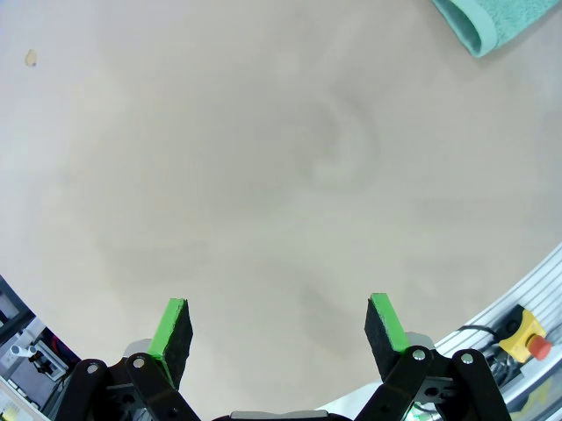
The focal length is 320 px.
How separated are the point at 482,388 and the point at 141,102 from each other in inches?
10.61

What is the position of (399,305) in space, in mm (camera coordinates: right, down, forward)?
(115, 87, 284)

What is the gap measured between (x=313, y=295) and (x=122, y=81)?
0.810ft

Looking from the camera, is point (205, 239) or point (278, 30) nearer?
point (278, 30)

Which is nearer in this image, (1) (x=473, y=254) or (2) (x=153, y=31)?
(2) (x=153, y=31)

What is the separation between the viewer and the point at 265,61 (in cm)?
21.3

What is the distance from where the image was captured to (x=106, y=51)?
209 millimetres

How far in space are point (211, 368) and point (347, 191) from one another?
0.792ft

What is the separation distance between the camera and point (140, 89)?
0.221 metres

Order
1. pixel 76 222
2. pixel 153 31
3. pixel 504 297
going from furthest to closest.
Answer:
pixel 504 297 > pixel 76 222 > pixel 153 31

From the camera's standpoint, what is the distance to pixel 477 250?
0.857ft

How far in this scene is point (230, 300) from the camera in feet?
0.937

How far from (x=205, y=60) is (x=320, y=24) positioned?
0.290 ft

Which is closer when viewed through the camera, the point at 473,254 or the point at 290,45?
the point at 290,45

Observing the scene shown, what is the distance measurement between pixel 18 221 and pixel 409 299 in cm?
41.8

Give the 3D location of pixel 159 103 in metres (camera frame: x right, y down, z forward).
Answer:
(-0.094, -0.087, 0.225)

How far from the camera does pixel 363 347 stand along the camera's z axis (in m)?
0.303

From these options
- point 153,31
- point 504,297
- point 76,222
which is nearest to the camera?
point 153,31

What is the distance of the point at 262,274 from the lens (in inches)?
10.80

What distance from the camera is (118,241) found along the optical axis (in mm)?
269

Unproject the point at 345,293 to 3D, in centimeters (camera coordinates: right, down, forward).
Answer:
(6.0, 7.1, 28.0)

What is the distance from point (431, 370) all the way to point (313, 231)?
0.176 m

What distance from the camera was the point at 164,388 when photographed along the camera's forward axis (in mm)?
79
